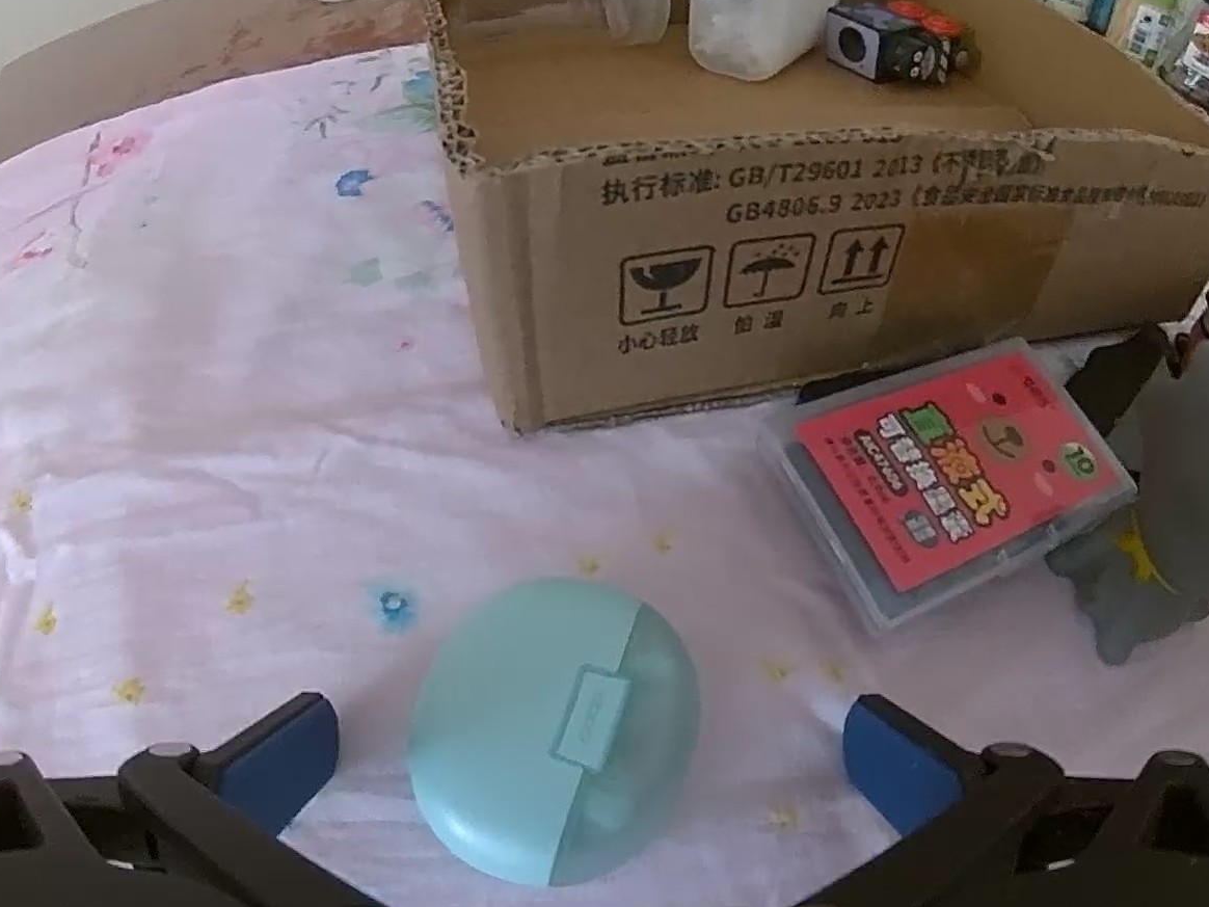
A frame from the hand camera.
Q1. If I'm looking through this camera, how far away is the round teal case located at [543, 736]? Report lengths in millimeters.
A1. 125 millimeters

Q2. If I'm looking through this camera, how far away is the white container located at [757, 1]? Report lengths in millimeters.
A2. 246 millimeters

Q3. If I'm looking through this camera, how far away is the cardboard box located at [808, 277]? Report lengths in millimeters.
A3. 163 millimeters

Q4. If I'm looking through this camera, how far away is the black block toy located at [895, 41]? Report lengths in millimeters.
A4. 266 millimeters

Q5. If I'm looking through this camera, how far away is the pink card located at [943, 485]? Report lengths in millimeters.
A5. 156 millimeters

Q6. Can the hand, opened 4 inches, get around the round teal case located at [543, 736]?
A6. yes

